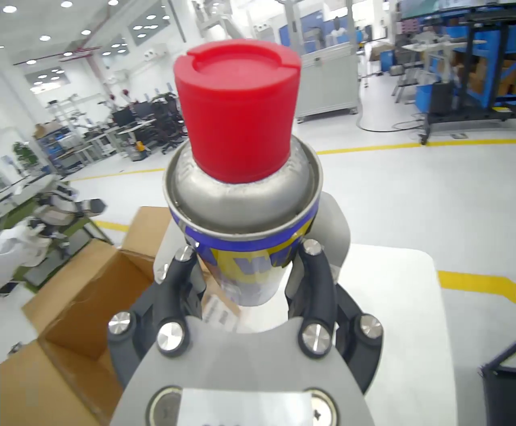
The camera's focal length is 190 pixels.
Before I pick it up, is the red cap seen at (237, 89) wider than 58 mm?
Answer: Nope
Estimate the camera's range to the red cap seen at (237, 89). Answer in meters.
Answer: 0.044
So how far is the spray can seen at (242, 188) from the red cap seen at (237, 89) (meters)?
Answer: 0.031
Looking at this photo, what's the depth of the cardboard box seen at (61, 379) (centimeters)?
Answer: 25.9
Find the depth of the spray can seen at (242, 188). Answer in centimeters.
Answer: 6.6
